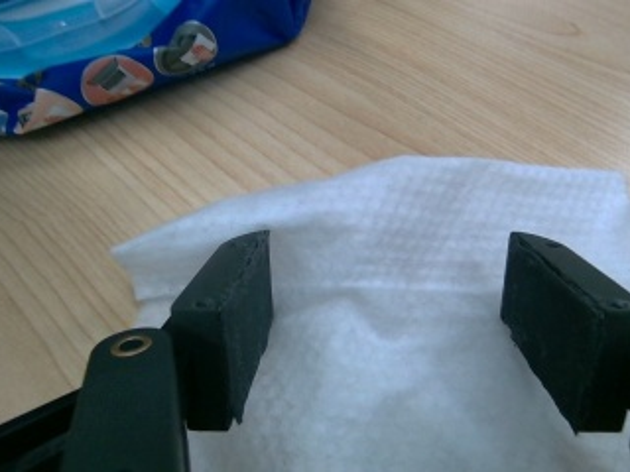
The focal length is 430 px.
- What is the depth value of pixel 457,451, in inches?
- 3.6 in.
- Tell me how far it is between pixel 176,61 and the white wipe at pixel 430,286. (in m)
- 0.106 m.
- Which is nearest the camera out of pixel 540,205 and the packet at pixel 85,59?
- Pixel 540,205.
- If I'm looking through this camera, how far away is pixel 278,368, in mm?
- 89 mm.
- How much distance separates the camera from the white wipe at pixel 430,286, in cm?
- 9.6 cm.
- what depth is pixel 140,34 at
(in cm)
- 15.2 cm.
